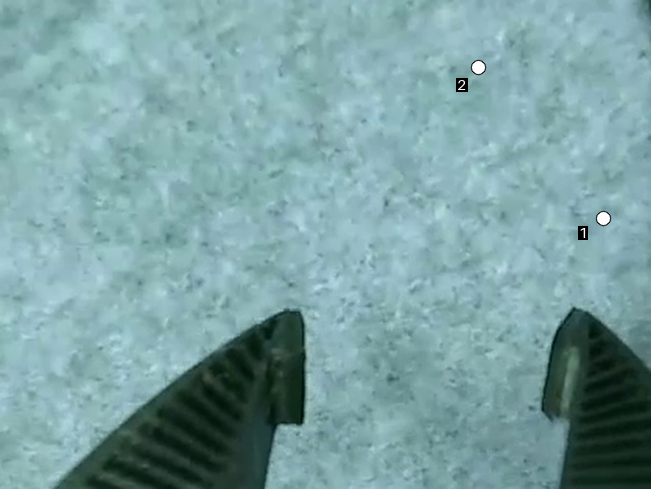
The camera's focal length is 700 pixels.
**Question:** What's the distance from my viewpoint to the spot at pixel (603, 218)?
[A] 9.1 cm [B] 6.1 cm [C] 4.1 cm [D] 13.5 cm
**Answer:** D

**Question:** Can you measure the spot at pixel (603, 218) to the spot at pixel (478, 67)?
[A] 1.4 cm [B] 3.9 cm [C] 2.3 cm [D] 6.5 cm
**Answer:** B

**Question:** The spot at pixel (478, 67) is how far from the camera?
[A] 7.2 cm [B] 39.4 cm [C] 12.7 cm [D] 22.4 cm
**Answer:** C

